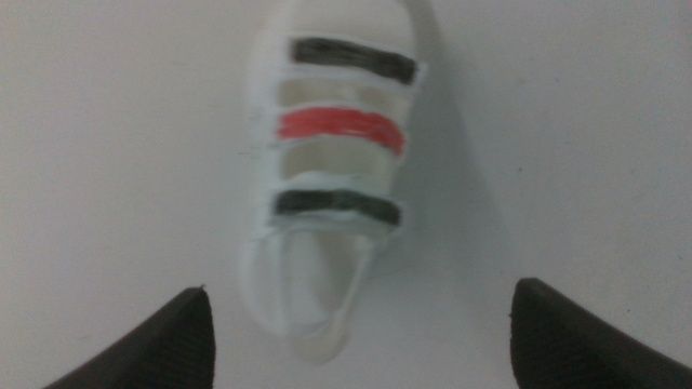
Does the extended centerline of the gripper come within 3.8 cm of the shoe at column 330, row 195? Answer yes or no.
Yes.
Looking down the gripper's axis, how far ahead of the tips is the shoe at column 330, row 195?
4.0 cm.
